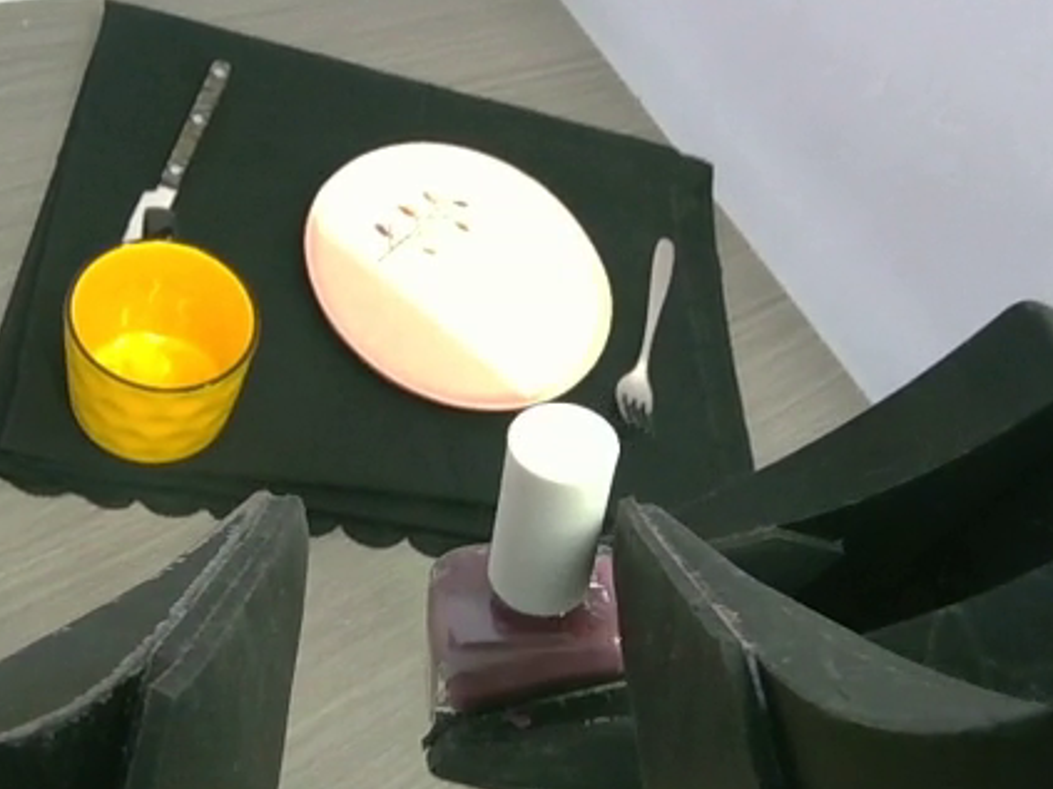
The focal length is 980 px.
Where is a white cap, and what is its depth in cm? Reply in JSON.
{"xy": [563, 446], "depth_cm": 13.4}
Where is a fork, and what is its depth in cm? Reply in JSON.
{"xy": [636, 392], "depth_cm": 64.6}
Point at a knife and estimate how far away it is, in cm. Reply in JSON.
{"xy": [160, 197], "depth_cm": 59.0}
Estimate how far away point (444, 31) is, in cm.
77.6
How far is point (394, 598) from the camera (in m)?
0.529
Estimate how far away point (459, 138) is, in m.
0.706
